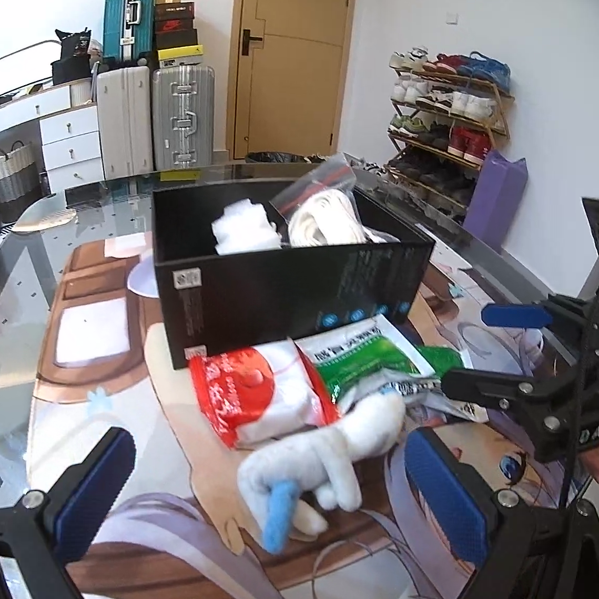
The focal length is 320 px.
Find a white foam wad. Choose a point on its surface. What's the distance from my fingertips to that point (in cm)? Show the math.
Where the fingertips would meet: at (270, 419), depth ≈ 13.1 cm
White foam wad: at (244, 232), depth ≈ 20.1 cm
Ahead = object depth - fingertip depth = 20.1 - 13.1 = 7.0 cm
Right of the fingertips ≈ -1.7 cm
Down from the fingertips ≈ -10.1 cm
Straight-line distance = sqrt(ahead^2 + right^2 + down^2) = sqrt(7.0^2 + (-1.7)^2 + (-10.1)^2) = 12.4 cm
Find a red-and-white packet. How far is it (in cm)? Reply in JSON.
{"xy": [263, 396], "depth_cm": 15.7}
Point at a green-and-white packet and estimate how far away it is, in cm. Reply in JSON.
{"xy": [368, 354], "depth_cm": 18.7}
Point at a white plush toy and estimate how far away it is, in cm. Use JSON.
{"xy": [325, 459], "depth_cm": 12.2}
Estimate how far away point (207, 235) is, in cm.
25.8
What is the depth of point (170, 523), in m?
0.125
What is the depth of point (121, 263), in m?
0.277
